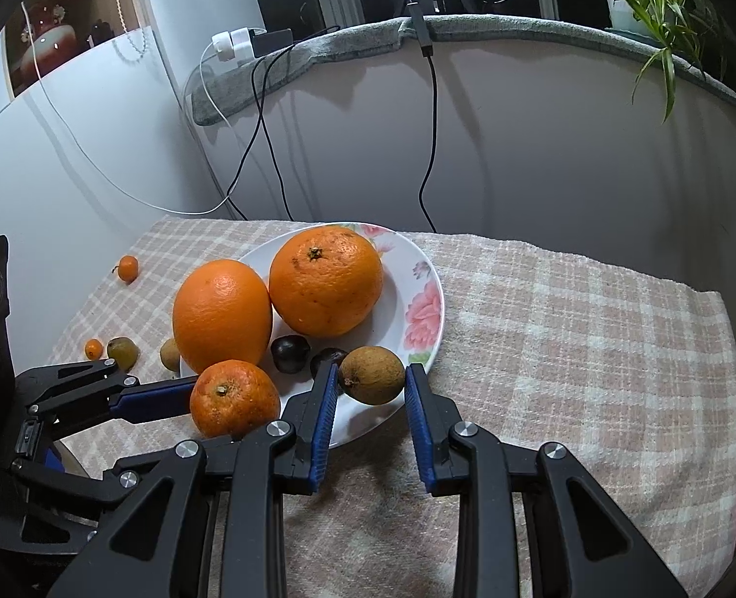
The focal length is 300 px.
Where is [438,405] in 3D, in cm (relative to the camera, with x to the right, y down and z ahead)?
(2.3, 3.5, 9.4)

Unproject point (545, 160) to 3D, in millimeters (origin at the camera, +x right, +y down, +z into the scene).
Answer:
(209, -163, 285)

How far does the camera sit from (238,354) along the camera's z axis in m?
0.15

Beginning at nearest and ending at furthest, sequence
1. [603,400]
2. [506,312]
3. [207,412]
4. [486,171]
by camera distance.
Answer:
[207,412] → [603,400] → [506,312] → [486,171]

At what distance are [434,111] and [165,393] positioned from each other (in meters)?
0.36

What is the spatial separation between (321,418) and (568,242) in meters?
0.40

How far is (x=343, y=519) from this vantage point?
0.12 meters

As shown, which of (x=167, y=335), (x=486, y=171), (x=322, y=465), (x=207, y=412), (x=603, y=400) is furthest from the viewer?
(x=486, y=171)

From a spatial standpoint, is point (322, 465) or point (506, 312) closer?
point (322, 465)

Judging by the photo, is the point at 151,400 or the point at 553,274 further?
the point at 553,274

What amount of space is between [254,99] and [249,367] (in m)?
0.44

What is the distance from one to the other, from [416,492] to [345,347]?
10.0 centimetres

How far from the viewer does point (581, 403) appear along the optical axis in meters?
0.13

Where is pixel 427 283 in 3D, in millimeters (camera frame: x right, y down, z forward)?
(36, -9, 179)

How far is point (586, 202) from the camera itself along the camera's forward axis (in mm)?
291

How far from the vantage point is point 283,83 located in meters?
0.34

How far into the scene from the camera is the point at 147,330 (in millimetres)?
256

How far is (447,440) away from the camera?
0.08 metres

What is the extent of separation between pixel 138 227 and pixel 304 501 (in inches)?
21.65

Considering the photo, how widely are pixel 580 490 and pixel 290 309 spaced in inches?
6.26

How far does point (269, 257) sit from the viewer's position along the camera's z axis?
0.24 metres

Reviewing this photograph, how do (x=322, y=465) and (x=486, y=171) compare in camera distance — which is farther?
(x=486, y=171)

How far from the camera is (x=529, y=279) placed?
202 mm
